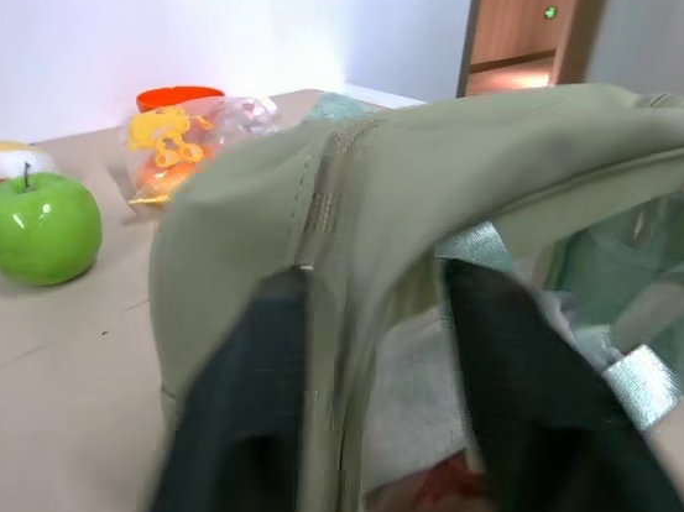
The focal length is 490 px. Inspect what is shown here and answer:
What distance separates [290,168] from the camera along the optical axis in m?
0.124

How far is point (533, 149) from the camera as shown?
0.383ft

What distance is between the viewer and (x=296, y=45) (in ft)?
2.595

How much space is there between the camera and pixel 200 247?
13.4cm

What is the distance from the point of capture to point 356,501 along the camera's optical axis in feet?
0.371

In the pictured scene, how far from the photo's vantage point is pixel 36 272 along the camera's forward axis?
296 mm

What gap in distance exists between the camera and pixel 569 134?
0.124m

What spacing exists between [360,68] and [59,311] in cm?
75.3

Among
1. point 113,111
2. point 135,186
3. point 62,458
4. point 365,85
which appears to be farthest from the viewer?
point 365,85

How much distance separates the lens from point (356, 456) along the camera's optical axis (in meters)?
0.108

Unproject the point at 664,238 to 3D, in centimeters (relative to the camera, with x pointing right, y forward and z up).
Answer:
(12.4, 18.7, 0.7)

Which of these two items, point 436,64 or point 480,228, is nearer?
point 480,228

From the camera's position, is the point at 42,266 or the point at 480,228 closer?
the point at 480,228

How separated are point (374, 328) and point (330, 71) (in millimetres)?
831

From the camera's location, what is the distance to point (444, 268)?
0.102 metres

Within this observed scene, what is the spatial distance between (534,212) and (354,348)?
0.184 ft

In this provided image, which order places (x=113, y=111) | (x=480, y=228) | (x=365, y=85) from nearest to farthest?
(x=480, y=228)
(x=113, y=111)
(x=365, y=85)

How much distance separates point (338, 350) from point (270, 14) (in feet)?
2.454

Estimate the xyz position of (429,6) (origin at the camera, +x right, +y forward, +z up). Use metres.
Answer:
(0.177, 0.978, 0.503)

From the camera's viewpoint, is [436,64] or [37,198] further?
[436,64]

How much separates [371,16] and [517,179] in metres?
0.872

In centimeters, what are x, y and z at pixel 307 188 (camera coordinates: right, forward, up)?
(-0.8, 12.0, 1.7)

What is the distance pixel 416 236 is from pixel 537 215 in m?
0.039
